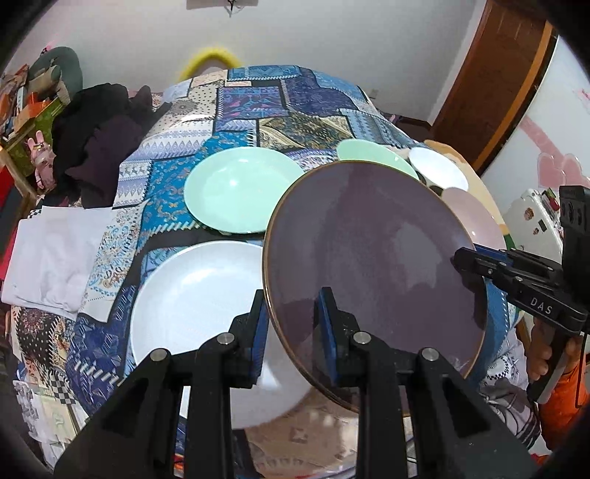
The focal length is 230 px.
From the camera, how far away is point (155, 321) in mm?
186

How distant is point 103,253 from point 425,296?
470 mm

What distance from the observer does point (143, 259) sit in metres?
0.256

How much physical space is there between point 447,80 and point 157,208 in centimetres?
256.8

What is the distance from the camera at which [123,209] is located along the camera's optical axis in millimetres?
366

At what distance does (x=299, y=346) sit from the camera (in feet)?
0.348

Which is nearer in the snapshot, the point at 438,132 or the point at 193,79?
the point at 193,79

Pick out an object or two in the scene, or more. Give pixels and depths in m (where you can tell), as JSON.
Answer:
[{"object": "patchwork blanket", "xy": [295, 103], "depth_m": 0.567}, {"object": "wooden door", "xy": [490, 85]}, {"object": "white plate", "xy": [199, 299], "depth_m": 0.217}, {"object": "mint plate", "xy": [240, 192], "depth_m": 0.328}]

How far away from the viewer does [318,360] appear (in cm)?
10.5

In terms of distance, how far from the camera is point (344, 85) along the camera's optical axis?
0.680m

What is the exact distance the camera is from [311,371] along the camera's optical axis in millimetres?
99

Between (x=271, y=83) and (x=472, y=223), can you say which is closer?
(x=472, y=223)

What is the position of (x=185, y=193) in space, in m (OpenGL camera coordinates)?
(-0.158, 0.064, -0.293)

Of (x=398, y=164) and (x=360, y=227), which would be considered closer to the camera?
(x=360, y=227)

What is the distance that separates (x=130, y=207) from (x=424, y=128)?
2624mm

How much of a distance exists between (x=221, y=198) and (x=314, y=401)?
283mm

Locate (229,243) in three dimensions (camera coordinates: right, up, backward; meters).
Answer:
(-0.075, -0.006, -0.250)

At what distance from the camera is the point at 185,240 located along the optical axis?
0.859 ft
